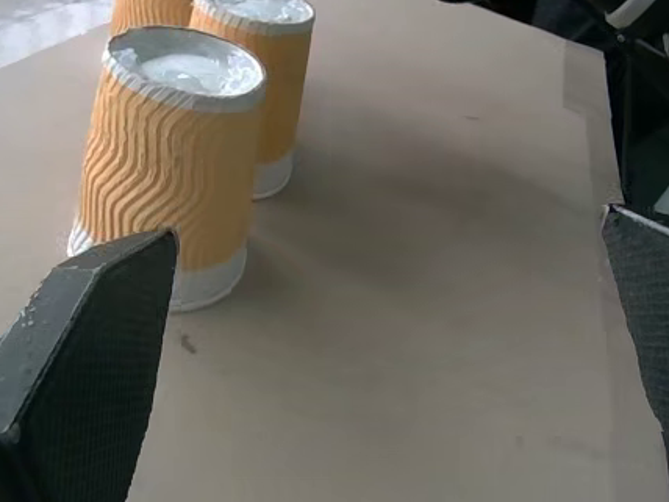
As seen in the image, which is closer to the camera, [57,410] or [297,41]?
[57,410]

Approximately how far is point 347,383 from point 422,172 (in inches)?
6.57

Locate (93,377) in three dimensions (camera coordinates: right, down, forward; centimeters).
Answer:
(-2.7, 1.4, 7.0)

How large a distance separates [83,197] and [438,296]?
0.15 meters

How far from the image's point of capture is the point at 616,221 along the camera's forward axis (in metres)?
0.09

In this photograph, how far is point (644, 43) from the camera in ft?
1.12

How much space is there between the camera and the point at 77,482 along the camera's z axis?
67mm

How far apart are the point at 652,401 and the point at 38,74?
1.107ft

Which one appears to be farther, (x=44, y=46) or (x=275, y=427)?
(x=44, y=46)

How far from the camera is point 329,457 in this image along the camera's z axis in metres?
0.20

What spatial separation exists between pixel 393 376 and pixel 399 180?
13.9 cm

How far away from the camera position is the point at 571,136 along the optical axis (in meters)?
0.46

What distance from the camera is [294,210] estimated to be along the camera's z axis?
0.30m

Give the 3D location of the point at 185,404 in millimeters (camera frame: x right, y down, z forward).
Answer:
(-48, 49, 201)

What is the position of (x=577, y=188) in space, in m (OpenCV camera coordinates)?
(0.157, -0.041, 0.398)

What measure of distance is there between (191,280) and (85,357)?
0.544 feet

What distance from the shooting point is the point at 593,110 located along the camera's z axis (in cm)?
51.5

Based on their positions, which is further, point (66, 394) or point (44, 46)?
point (44, 46)

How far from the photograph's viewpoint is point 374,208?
319 millimetres

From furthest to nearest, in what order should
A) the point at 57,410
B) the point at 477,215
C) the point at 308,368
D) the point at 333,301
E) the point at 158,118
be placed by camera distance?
the point at 477,215
the point at 333,301
the point at 308,368
the point at 158,118
the point at 57,410

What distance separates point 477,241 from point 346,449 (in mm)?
151

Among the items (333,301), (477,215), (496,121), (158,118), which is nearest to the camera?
(158,118)

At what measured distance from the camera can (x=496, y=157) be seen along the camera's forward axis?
0.40 metres
